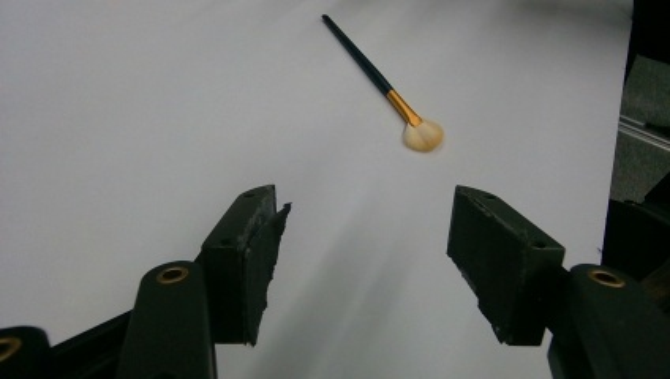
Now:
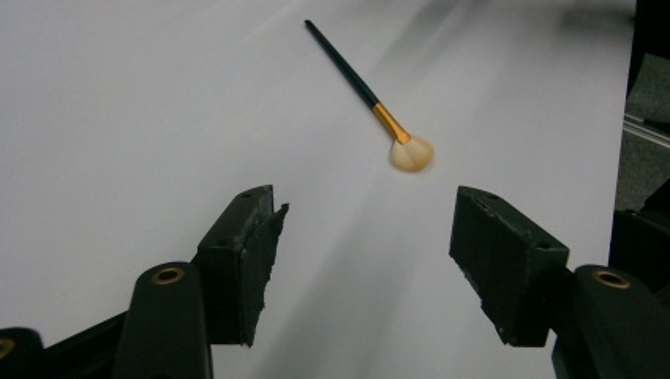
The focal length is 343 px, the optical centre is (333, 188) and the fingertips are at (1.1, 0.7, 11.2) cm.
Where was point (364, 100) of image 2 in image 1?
[378, 88]
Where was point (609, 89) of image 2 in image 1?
[606, 81]
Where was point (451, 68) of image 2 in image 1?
[459, 60]
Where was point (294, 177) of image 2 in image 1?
[301, 168]
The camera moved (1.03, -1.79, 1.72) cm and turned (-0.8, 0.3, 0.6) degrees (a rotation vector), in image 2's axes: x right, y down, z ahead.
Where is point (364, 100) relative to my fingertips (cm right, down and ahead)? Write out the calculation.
Same point in image 1: (378, 88)
Lens distortion: small
With the camera's turn undone = (378, 88) rotated by (0.8, -0.3, -0.6) degrees = (375, 82)
Disparity in y = 82 − 100 = -18 px
Pixels from centre = 82 − 188 = -106 px
Depth = (focal length × move down − pixels from centre × move ahead) / disparity = (343 × (-1.79) − (-106) × 1.72) / (-18) = (-613.97 − (-182.32)) / (-18) = -431.65 / (-18) = 24.0 cm
Right of the camera = (x − centre x) × depth / focal length = (364 − 333) × 24.0 / 343 = 2.2 cm
Down from the camera = (y − centre y) × depth / focal length = (100 − 188) × 24.0 / 343 = -6.2 cm
Offset = (right, down, depth) − fingertips = (2.2, -6.2, 24.0) − (1.1, 0.7, 11.2) = (1.1, -6.9, 12.8) cm
Between the fingers? no
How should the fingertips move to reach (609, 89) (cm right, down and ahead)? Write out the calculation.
Same point in image 1: (606, 81)
Lens distortion: small
With the camera's turn undone = (606, 81) rotated by (0.8, -0.3, -0.6) degrees = (603, 73)
Disparity in y = 73 − 89 = -16 px
Pixels from centre = 73 − 188 = -115 px
Depth = (focal length × move down − pixels from centre × move ahead) / disparity = (343 × (-1.79) − (-115) × 1.72) / (-16) = (-613.97 − (-197.8)) / (-16) = -416.17 / (-16) = 26.0 cm
Right of the camera ≈ 21.2 cm
Down from the camera ≈ -7.7 cm
Offset = (right, down, depth) − fingertips = (21.2, -7.7, 26.0) − (1.1, 0.7, 11.2) = (20.1, -8.4, 14.8) cm
Between the fingers? no
